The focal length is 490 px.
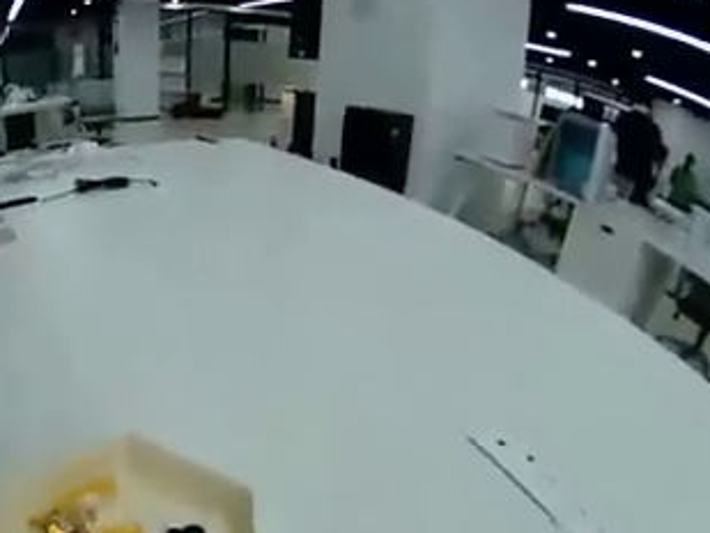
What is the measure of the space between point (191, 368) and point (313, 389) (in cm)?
13.0

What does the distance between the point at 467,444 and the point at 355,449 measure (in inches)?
4.80

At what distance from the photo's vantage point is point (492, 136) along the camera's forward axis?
8.770 feet

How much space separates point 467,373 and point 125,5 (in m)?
6.860

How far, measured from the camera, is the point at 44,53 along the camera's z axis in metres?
5.287

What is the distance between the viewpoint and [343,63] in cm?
316.8

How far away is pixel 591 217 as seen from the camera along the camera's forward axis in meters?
2.133

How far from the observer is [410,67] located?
9.210 ft

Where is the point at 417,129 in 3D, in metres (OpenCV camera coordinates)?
(0.408, -0.840, 2.887)

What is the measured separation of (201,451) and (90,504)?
0.398 ft

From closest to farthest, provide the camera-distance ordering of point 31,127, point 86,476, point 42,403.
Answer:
point 86,476 → point 42,403 → point 31,127

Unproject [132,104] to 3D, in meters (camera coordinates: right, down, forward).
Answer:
(-2.836, -2.375, 5.924)

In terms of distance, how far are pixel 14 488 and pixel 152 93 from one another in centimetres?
682.0

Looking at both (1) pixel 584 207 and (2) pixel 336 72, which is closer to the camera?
(1) pixel 584 207

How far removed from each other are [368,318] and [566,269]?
1914mm

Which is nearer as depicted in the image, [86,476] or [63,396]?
[86,476]

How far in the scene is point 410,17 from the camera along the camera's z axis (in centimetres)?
271.7

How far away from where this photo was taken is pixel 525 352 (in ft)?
2.153

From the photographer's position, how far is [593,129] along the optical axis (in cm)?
207.9

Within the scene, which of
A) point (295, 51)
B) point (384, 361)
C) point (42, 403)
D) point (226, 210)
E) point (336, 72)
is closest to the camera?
point (42, 403)

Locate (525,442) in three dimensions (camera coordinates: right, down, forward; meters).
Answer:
(0.190, 0.172, 0.474)

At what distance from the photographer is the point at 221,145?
1.756 m

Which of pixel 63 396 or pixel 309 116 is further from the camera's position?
pixel 309 116
